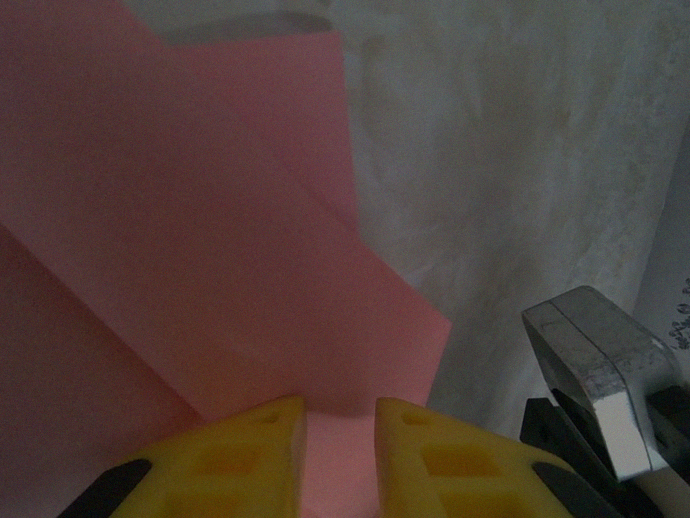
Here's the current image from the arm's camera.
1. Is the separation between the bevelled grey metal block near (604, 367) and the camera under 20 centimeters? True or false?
True.
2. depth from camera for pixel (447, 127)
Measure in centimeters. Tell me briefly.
Roughly 12.3 centimeters.
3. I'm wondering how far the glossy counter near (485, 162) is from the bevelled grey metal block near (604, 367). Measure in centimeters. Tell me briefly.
~7.4 centimeters
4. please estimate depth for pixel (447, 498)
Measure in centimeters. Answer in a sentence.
It's 5.7 centimeters away.
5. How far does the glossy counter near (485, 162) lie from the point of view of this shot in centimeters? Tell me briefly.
Approximately 14.5 centimeters.
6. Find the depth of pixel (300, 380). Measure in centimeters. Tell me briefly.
Somewhere near 9.5 centimeters.
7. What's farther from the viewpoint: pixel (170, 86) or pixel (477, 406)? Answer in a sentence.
My answer is pixel (477, 406).
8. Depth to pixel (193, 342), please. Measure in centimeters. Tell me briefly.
Close to 7.6 centimeters.
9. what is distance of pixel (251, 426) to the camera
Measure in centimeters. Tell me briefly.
7.5 centimeters.
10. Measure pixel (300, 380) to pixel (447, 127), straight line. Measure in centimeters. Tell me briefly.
About 8.2 centimeters, straight-line.
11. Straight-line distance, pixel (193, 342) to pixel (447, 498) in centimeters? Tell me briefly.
Around 4.9 centimeters.
